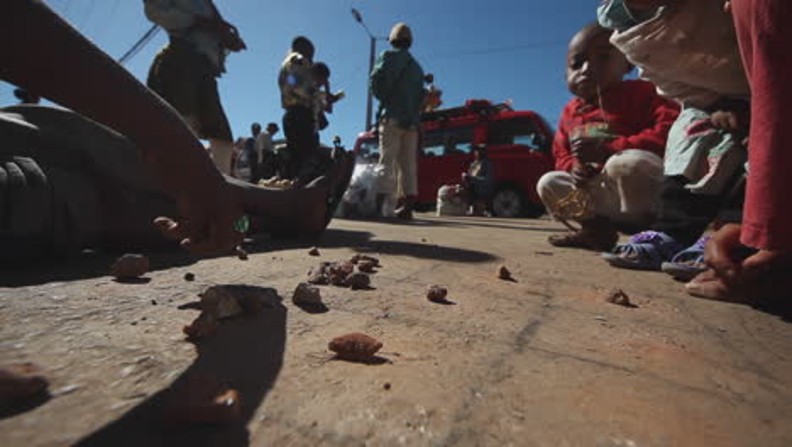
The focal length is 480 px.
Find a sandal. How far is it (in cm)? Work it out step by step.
Location: (643, 251)
Opposite edges: (605, 259), (681, 246)
Span in pixels = √((681 − 605)² + (259 − 246)²) = 77 px
Actual span ≈ 16.0 cm
Distance from the camera = focal length × actual span / span in pixels = 480 × 16.0 / 77 = 99.7 cm
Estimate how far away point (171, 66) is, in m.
1.478
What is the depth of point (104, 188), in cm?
83.5
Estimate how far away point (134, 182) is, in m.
0.861
